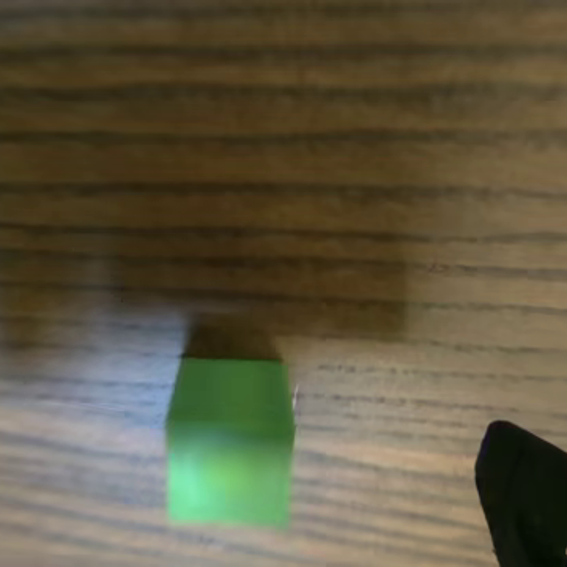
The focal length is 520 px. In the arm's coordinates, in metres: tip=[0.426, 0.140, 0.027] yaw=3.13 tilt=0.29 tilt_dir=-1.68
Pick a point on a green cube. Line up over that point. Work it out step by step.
Green cube: pixel (229, 438)
Going straight down, the gripper lands at: (234, 351)
Error right in the image ≈ -0.001 m
Error up in the image ≈ -0.011 m
Image right, in the arm's axes = (cos(yaw), sin(yaw)) = (cos(3.13), sin(3.13)) = (-1.000, 0.012)
Image up, in the arm's axes = (-sin(yaw), cos(yaw)) = (-0.012, -1.000)
Move = error right · image right + error up · image up = -0.001 · (-1.000, 0.012) + (-0.011) · (-0.012, -1.000) = (0.001, 0.011) m
Target = tip + move = (0.426, 0.140) + (0.001, 0.011) = (0.427, 0.151) m
Length of the move = √(0.001² + 0.011²) = 0.011 m
Lined up already (within 0.02 m)? 0.011 < 0.02, so yes
